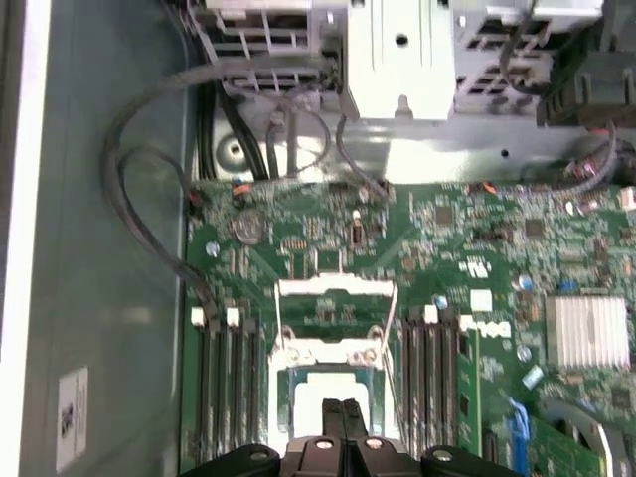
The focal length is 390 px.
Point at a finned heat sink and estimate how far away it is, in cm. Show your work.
Position in the image: (586, 333)
Endpoints: (586, 296), (589, 366)
Span in the image = √((589 - 586)² + (366 - 296)²) = 70 px
True span ≈ 4.2 cm
Depth = focal length · true span / span in the image = 390 · 4.2 / 70 = 23.4 cm
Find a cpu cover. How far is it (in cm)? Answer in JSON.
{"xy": [337, 283], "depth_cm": 24.4}
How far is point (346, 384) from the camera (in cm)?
23.2
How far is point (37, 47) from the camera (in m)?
0.104
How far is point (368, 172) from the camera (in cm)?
26.4
